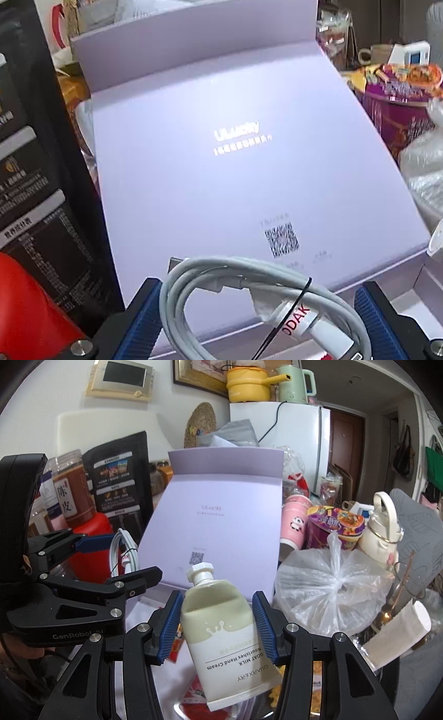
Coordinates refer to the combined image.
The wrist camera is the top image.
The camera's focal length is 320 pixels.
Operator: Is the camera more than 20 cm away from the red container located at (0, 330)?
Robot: No
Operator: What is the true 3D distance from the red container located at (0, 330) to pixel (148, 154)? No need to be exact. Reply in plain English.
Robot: Around 16 cm, point to point.
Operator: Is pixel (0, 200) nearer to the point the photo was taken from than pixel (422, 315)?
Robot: Yes
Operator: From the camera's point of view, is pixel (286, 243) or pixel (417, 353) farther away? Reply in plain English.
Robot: The more distant is pixel (286, 243).
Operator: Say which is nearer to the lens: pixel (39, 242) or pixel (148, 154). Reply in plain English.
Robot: Pixel (39, 242).
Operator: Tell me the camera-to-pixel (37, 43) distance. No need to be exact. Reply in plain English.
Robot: Roughly 17 cm from the viewpoint.
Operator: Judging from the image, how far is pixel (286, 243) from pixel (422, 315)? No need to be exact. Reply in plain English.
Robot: Approximately 14 cm.
